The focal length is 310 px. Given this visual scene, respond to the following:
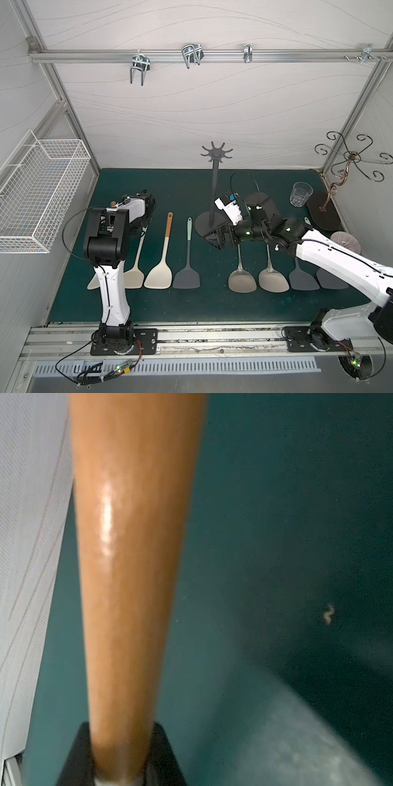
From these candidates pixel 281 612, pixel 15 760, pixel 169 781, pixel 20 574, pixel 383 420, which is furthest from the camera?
pixel 15 760

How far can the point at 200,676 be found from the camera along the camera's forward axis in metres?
0.135

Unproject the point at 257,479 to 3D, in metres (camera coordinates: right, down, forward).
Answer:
(0.019, -0.035, 0.110)

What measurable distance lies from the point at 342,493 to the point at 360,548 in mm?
15

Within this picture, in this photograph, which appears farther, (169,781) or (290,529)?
(290,529)

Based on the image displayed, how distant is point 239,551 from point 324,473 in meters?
0.034

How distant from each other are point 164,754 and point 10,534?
0.669ft

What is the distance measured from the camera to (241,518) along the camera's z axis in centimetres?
11.5

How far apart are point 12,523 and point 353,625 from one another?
216mm

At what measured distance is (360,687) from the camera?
99 mm

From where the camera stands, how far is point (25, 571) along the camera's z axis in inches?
9.22

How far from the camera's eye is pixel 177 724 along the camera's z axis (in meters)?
0.146

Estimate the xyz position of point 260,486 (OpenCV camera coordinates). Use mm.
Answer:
(20, -32, 109)

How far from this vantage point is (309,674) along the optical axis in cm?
10.7

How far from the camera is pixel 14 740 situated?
1.118 ft

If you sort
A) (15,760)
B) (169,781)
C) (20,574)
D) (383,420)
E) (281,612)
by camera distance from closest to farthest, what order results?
(169,781) < (383,420) < (281,612) < (20,574) < (15,760)

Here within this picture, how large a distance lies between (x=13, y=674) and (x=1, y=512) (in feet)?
0.558

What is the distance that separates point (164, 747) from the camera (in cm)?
7.7

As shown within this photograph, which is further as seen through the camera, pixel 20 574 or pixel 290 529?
pixel 20 574

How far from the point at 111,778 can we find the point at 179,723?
0.077 meters

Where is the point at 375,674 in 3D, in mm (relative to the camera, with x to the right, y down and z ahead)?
(44, 20, 96)

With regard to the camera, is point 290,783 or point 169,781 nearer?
point 169,781

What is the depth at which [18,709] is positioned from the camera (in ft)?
1.046
